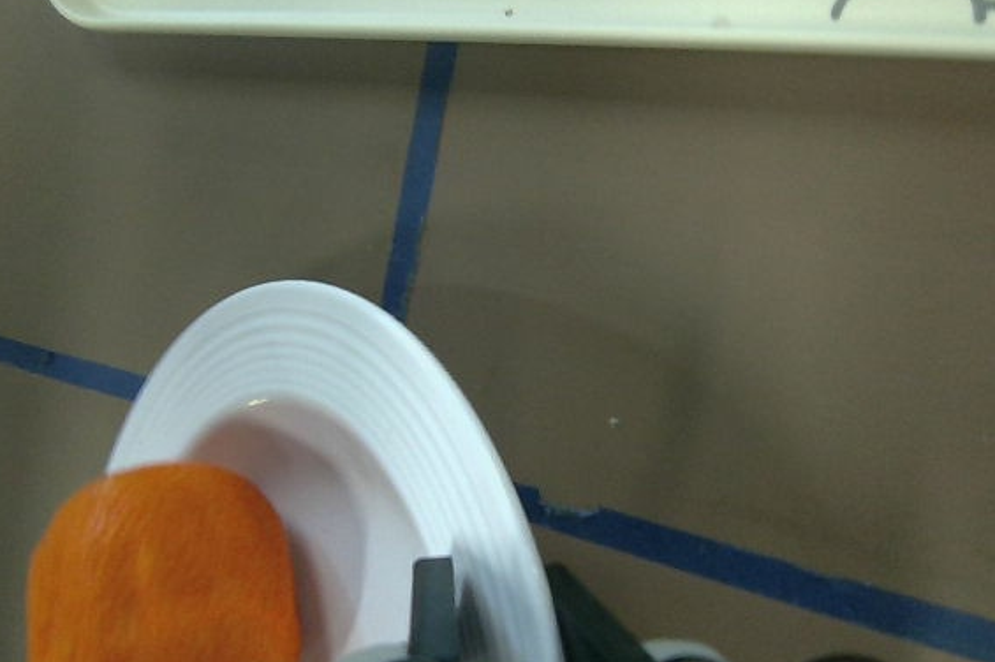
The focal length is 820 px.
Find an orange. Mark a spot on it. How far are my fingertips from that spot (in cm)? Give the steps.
Where the fingertips would meet: at (498, 610), depth ≈ 16.0 cm
Orange: at (162, 606), depth ≈ 20.3 cm
Forward = object depth - fingertip depth = 20.3 - 16.0 = 4.3 cm
Right of the fingertips ≈ -8.0 cm
Down from the fingertips ≈ 1.5 cm
Distance = √(forward² + right² + down²) = √(4.3² + (-8.0)² + 1.5²) = 9.2 cm
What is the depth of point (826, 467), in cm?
19.5
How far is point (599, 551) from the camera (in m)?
0.217
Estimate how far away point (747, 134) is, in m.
0.204
